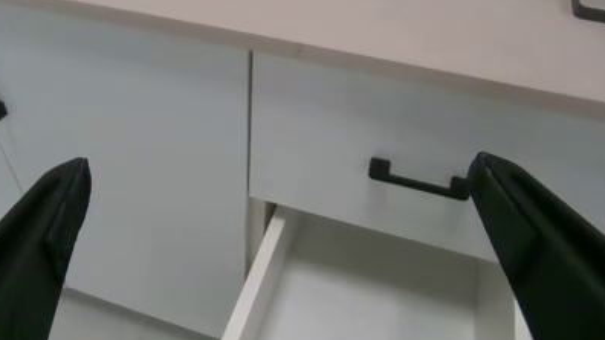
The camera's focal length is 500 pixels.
How far back from the lens is the open white drawer at [373, 334]? Report lengths in cm. Roughly is fine. Just the number.
Answer:
70
How far does the point at [590, 93] lie from the point of view of this shot? Report lengths in cm. Roughly is fine. Just the number.
Answer:
43
Depth of the point at [284, 250] from the viewer? Report lengths in cm. Roughly is fine. Just the number.
Answer:
72
How far from the camera would you say the point at [193, 22] is? Report lengths in cm. Roughly is fine. Just the number.
Answer:
46
checking depth order, the point at [344, 246] or the point at [304, 78] nearer the camera?
Answer:
point at [304, 78]
What's the camera's distance to the point at [448, 32]? Report lengths in cm. Roughly is fine. Just the number.
Answer:
48
What distance separates the point at [358, 128] from the camera? Report lengths in cm. Roughly is fine. Just the number.
Answer:
51
Not the pixel distance, the real one: how far is the open white drawer at [373, 334] from the point at [193, 22]? Report lengths in cm. Roughly is fine. Just the number.
Answer:
48
